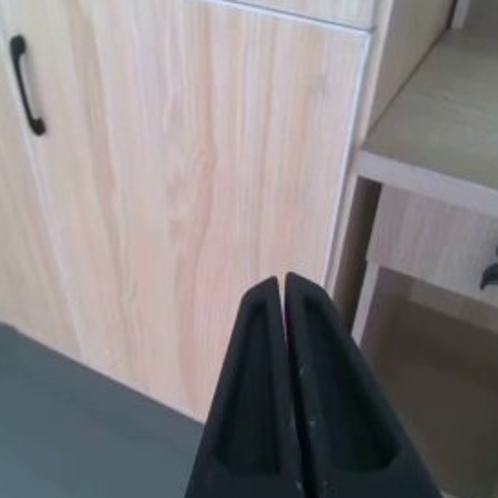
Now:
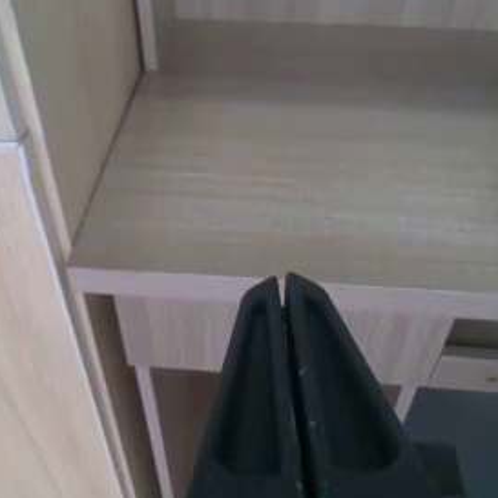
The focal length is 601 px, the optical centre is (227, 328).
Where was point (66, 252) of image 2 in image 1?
[360, 139]
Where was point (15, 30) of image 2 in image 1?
out of view
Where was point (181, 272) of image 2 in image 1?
[451, 177]
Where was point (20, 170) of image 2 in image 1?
[360, 56]
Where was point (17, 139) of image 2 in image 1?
[369, 30]
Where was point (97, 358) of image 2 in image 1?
[343, 246]
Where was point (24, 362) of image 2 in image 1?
[284, 231]
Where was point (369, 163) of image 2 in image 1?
out of view
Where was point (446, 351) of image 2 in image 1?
out of view
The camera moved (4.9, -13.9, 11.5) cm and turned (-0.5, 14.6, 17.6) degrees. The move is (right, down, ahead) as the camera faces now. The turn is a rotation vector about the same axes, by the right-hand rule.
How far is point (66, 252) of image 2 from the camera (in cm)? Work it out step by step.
In image 1: (360, 139)
Lens distortion: small
Without the rotation = (360, 139) rotated by (0.5, -14.6, -17.6) degrees = (144, 128)
Disparity in y = 128 - 252 = -124 px
Pixels from centre = 128 - 328 = -200 px
Depth = (focal length · move down - pixels from centre · move ahead) / disparity = (601 · (-13.9) - (-200) · 11.5) / (-124) = (-8353.9 - (-2300)) / (-124) = -6053.9 / (-124) = 48.8 cm
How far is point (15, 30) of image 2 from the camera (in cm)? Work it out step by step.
In image 1: out of view, so can't triangulate
Depth by eye ≈ 35.6 cm
